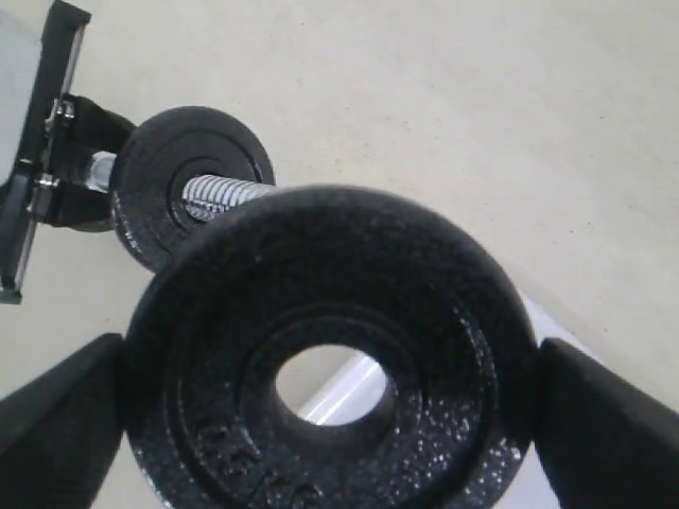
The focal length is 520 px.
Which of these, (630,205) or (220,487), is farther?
(630,205)

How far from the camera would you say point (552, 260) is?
13.63 inches

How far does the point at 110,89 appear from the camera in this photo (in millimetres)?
507

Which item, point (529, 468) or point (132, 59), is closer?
point (529, 468)

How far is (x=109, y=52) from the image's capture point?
0.527m

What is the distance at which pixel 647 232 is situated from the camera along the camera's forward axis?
0.338 metres

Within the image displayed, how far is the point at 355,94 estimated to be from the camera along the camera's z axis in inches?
17.20

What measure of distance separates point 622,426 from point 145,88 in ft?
1.644

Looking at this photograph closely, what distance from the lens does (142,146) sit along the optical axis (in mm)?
246

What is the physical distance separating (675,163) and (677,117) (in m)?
0.037

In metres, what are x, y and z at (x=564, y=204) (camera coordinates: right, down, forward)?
(0.155, -0.019, 0.359)

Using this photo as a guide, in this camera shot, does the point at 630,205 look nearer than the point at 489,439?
No

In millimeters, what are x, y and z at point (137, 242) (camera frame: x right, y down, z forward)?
(-93, 5, 243)

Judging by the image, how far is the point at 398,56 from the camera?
1.450ft

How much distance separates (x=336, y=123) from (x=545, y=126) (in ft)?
0.525

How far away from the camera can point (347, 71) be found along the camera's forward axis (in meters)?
0.448

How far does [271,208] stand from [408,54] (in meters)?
0.382

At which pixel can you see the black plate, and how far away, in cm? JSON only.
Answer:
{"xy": [446, 308], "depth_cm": 9.5}
